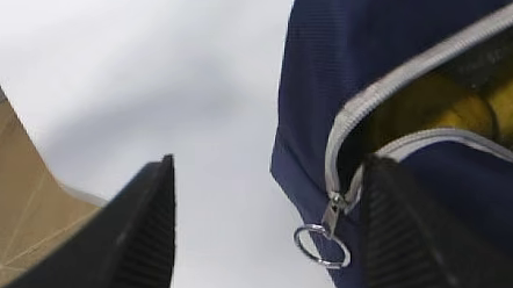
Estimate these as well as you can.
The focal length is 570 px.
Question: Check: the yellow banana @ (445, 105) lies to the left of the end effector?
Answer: Nope.

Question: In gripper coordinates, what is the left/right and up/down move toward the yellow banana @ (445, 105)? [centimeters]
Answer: 9.8 cm to the right, 6.6 cm down.

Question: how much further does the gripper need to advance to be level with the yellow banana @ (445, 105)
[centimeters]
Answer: 16.7 cm.

